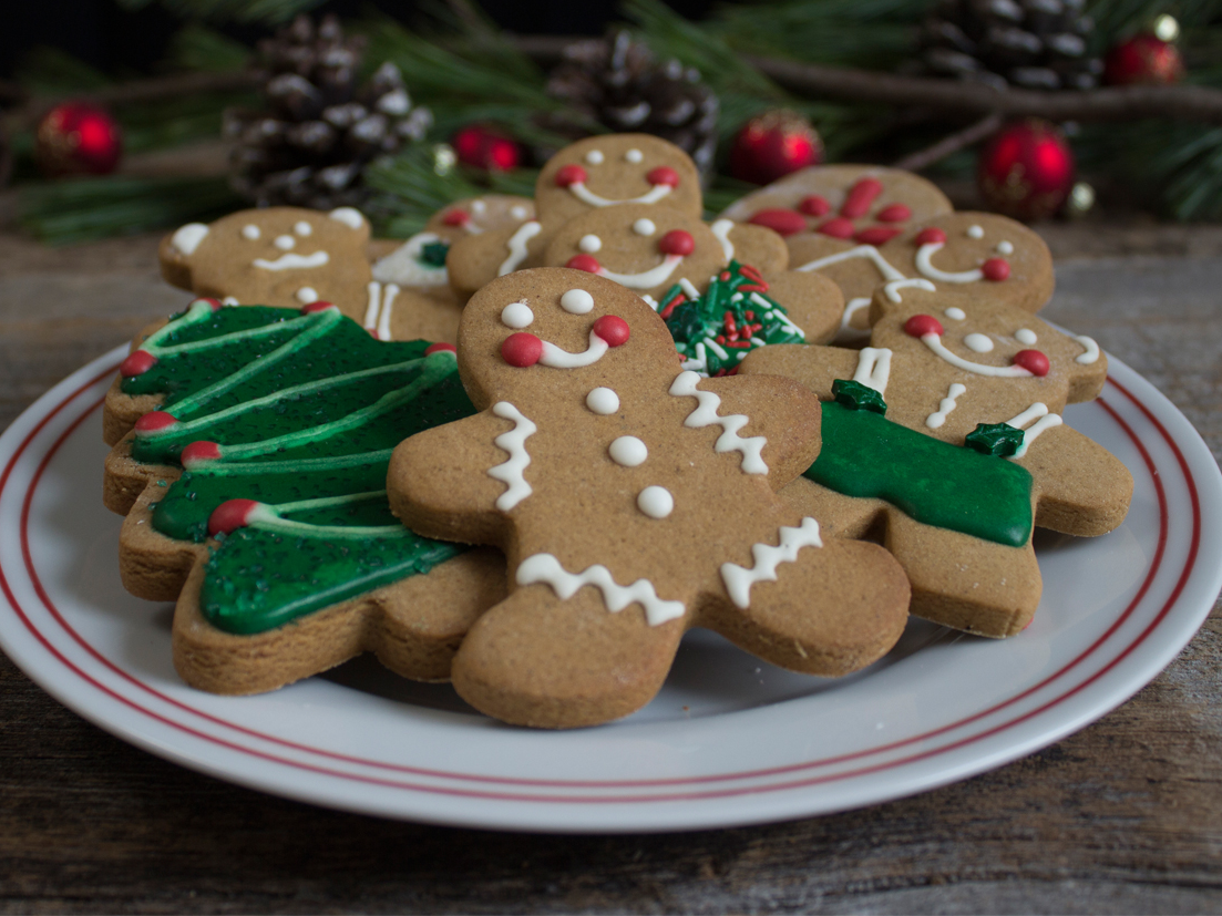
Q: how far away is the cookie stack from the camera in this shot
[centimetres]
A: 32.1 cm.
Q: Tell me the distance from the viewpoint to the white ceramic plate. [centimetres]
A: 28.0 cm.
Q: So how far away from us is the pine cone located at (x=319, y=121) in this picture in centimetres?
A: 53.9 cm.
Q: does the camera sit more than 95 cm from the red christmas ornament ball located at (x=1026, y=171)
A: No.
Q: Check: the point at (x=581, y=597) nearer than 70 cm to camera?
A: Yes.
Q: Who's farther from the camera here, the point at (x=76, y=123) or the point at (x=328, y=640)?
A: The point at (x=76, y=123).
Q: Depth estimate for the point at (x=835, y=495), please. [centimetres]
A: 32.8 cm.
